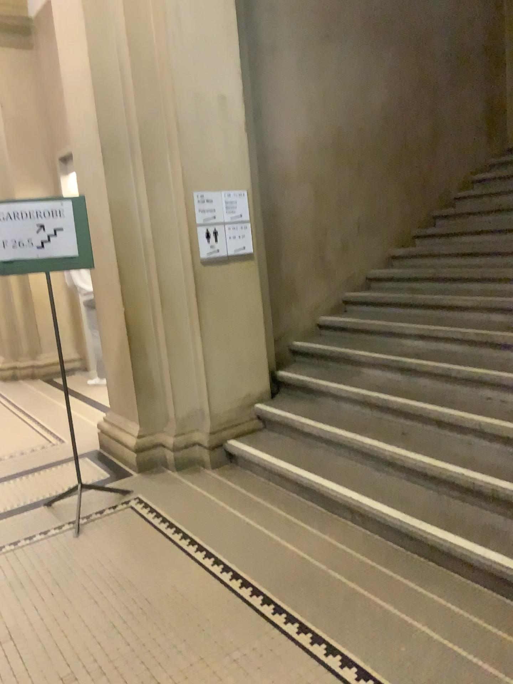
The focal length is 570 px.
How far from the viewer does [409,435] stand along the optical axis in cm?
319

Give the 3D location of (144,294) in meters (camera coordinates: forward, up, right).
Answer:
(3.83, 0.31, -0.76)

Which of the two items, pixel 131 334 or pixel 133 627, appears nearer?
pixel 133 627

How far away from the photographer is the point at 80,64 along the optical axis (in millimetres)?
3514

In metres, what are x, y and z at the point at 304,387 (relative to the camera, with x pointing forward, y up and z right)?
(4.13, -0.34, 0.34)

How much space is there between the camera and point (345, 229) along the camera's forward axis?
16.3 feet

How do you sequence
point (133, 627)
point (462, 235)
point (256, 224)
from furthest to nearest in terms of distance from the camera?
1. point (462, 235)
2. point (256, 224)
3. point (133, 627)

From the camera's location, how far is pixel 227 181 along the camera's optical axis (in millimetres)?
3805

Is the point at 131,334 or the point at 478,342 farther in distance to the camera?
the point at 131,334

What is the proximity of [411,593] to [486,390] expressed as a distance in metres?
1.30

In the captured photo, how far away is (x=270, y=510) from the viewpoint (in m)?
3.17

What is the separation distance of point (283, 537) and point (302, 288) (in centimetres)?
231

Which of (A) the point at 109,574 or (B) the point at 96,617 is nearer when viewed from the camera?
(B) the point at 96,617

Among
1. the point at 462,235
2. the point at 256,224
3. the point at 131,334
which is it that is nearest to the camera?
the point at 131,334

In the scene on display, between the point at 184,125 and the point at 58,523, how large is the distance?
2501 mm

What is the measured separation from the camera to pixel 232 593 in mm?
2457

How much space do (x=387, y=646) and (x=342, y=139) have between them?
3.96m

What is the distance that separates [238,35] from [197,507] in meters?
3.17

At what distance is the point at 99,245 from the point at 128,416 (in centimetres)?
120

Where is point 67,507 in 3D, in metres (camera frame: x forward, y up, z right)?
(3.41, -1.00, -1.14)

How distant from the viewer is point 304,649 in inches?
81.8

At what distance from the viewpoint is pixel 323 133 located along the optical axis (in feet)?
15.4

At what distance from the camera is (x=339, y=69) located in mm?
4762
